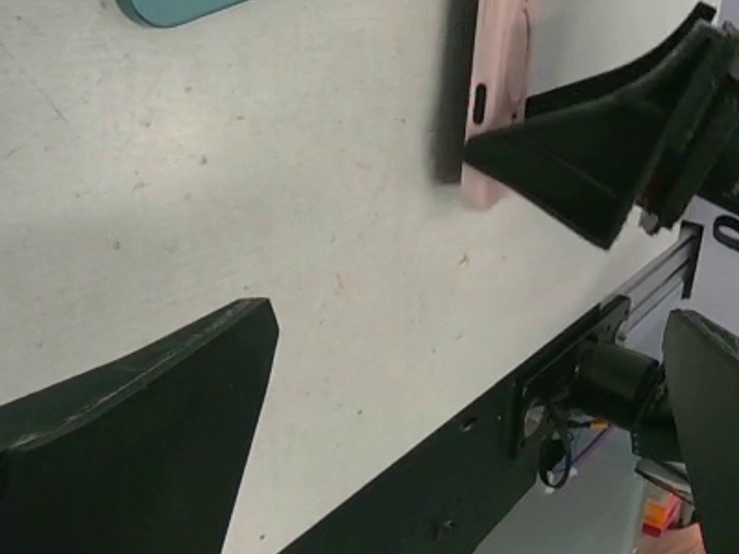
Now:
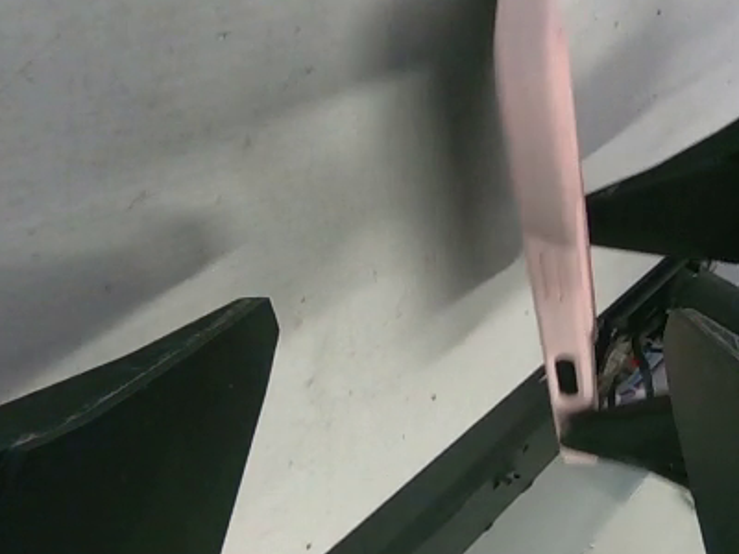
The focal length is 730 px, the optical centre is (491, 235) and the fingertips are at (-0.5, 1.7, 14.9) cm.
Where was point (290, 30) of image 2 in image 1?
[229, 91]
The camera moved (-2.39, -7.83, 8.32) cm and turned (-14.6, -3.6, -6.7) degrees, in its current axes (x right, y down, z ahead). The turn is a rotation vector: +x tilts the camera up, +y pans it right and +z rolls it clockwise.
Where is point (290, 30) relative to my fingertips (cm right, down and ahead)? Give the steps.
Same point in image 1: (229, 91)
Lens distortion: small
Corrected for the turn = (229, 91) rotated by (14.6, 3.6, 6.7) degrees = (289, -142)
Shift in y = -142 - 30 = -172 px
Pixels from centre = -142 - 235 = -377 px
Depth = (focal length × move down - pixels from centre × move ahead) / shift = (730 × (-7.83) - (-377) × 8.32) / (-172) = (-5715.9 - (-3136.64)) / (-172) = -2579.26 / (-172) = 15.0 cm
Right of the camera = (x - centre x) × depth / focal length = (290 - 491) × 15.0 / 730 = -4.1 cm
Down from the camera = (y - centre y) × depth / focal length = (30 - 235) × 15.0 / 730 = -4.2 cm
From the fingertips = (right, down, depth) - fingertips = (-4.1, -4.2, 15.0) - (-0.5, 1.7, 14.9) = (-3.6, -5.9, 0.1) cm
Would closing now pinch that exact spot? no
